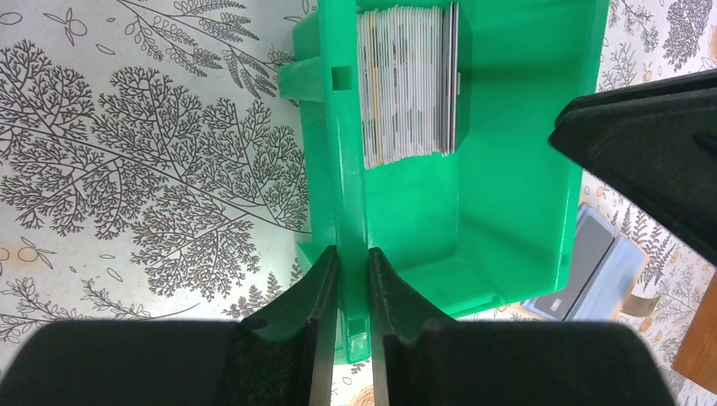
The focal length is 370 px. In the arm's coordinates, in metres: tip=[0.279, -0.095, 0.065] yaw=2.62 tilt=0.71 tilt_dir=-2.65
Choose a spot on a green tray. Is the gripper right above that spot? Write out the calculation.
Green tray: pixel (467, 215)
Spot straight below the gripper: (315, 216)
Gap right in the picture ≈ 0.096 m
Gap up in the picture ≈ -0.009 m
Picture right, in the arm's axes = (cos(yaw), sin(yaw)) = (cos(2.62), sin(2.62)) = (-0.867, 0.498)
Picture up, in the arm's axes = (-sin(yaw), cos(yaw)) = (-0.498, -0.867)
Move = gap right · picture right + gap up · picture up = 0.096 · (-0.867, 0.498) + (-0.009) · (-0.498, -0.867) = (-0.079, 0.056) m
Goal = tip + move = (0.279, -0.095) + (-0.079, 0.056) = (0.200, -0.039) m
Length of the move = √((-0.079)² + 0.056²) = 0.097 m
Lined up (within 0.02 m)? 0.097 ≥ 0.02, so no
